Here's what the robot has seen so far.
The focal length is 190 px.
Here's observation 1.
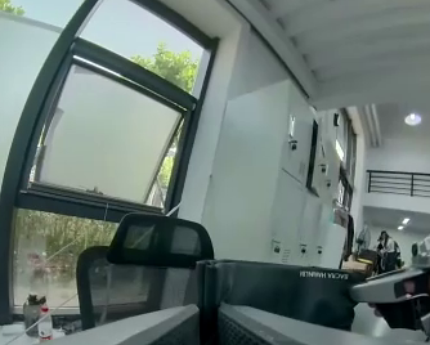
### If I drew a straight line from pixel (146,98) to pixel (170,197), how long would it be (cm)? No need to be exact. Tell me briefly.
Somewhere around 69 centimeters.

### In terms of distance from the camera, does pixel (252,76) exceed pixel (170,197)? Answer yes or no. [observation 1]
yes

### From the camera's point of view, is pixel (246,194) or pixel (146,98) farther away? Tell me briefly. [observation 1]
I'd go with pixel (146,98).

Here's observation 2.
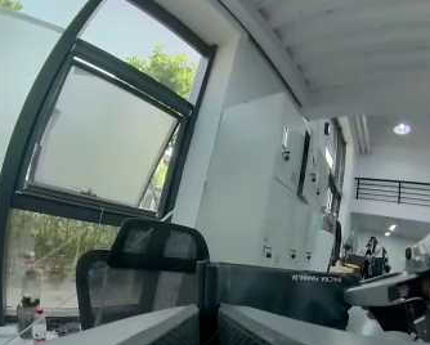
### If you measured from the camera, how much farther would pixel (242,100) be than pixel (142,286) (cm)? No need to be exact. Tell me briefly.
Estimated 90 centimeters.

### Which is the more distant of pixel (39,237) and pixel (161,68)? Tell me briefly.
Looks like pixel (161,68).

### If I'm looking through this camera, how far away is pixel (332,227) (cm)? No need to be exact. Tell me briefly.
291 centimeters.

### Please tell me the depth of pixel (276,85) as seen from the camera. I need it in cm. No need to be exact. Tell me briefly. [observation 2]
Depth: 188 centimeters.

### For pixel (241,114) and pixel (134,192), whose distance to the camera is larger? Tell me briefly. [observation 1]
Probably pixel (134,192).

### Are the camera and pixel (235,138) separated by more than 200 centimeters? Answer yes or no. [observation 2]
no

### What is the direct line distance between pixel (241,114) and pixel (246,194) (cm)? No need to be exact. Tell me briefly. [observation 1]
My estimate is 46 centimeters.

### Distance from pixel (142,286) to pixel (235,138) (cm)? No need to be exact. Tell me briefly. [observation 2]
roughly 86 centimeters

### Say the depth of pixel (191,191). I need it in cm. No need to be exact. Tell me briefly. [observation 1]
It's 119 centimeters away.

